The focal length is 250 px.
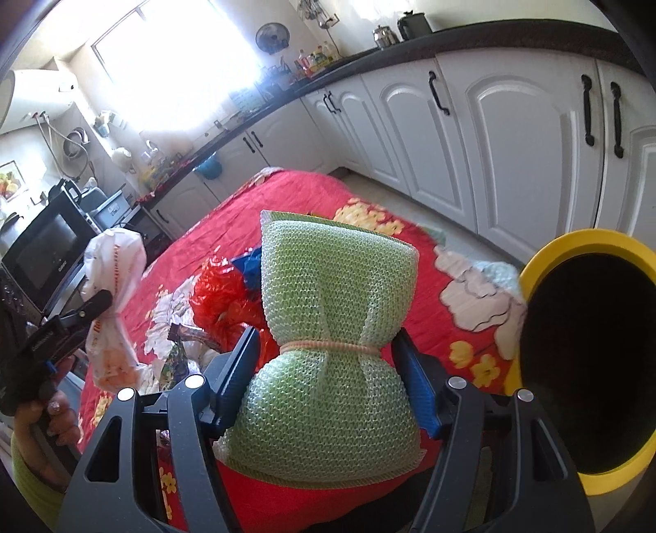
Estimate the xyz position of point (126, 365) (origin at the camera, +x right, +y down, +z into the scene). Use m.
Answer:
(-0.186, 0.090, 0.166)

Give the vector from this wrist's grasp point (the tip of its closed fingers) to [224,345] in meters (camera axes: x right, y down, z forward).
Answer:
(-0.090, 0.030, 0.072)

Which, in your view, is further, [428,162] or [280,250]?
[428,162]

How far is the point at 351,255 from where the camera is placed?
11.2cm

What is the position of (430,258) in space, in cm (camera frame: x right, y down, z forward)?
(8.5, -0.9, 19.4)

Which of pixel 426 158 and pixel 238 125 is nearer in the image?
pixel 426 158

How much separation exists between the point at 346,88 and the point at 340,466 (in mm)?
1143

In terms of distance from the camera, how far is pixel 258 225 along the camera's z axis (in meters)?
0.40

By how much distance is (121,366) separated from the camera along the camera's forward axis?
16.2 cm

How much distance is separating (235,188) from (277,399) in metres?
1.67

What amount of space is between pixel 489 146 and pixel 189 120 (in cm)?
212.8

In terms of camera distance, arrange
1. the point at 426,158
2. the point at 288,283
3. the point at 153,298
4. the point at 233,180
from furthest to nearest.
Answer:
the point at 233,180, the point at 426,158, the point at 153,298, the point at 288,283

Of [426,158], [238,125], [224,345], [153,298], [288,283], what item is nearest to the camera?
[288,283]

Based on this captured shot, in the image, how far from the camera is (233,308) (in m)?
0.21

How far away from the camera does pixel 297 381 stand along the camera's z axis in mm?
81

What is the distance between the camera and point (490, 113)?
383 mm

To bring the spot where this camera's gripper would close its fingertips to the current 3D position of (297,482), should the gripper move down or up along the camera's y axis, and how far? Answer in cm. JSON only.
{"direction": "down", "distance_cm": 4.0}

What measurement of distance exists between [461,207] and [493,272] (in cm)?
67.7

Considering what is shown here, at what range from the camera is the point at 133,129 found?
4.603 ft

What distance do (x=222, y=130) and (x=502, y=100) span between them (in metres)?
2.02

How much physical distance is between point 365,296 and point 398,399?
0.147 feet

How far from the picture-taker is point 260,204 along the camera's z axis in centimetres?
46.3

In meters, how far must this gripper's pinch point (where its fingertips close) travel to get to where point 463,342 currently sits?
0.09

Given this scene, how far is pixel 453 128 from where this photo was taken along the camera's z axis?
0.53 metres

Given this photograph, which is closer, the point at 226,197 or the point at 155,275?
the point at 155,275

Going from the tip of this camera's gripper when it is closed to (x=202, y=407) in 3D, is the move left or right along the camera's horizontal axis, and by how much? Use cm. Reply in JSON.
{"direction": "left", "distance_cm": 4.1}

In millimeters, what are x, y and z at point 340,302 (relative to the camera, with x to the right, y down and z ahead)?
(6, 13, 102)
